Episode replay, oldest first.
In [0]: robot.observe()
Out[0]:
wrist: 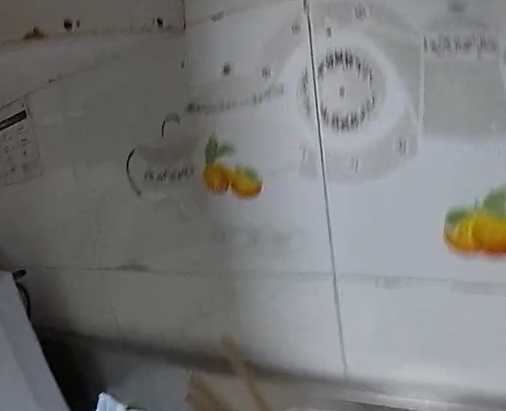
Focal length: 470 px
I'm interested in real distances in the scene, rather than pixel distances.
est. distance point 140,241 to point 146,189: 2.6 in
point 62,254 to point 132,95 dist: 10.6 in
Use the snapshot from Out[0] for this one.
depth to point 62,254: 24.9 in
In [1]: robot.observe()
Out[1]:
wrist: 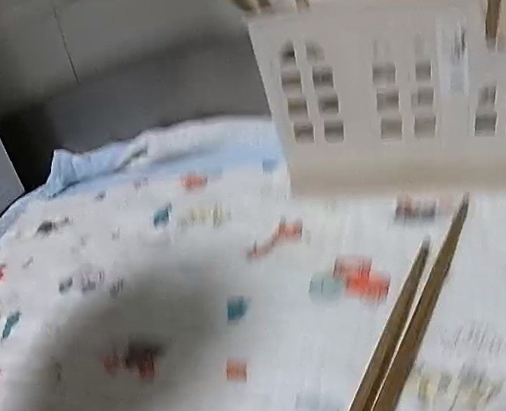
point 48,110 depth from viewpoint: 22.9 in
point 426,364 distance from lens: 7.5 in
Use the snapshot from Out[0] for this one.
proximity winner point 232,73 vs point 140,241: point 232,73
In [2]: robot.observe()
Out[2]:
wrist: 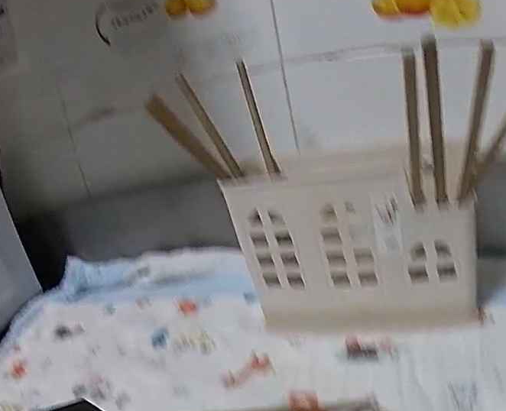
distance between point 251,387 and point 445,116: 12.0 in
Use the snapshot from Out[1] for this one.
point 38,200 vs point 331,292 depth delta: 12.3 in
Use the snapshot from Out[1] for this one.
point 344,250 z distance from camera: 11.1 in
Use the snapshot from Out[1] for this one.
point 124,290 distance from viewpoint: 12.7 in
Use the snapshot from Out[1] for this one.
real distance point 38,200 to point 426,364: 20.6 in
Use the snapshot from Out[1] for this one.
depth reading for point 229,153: 18.2 in
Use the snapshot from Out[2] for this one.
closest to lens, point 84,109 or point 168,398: point 168,398
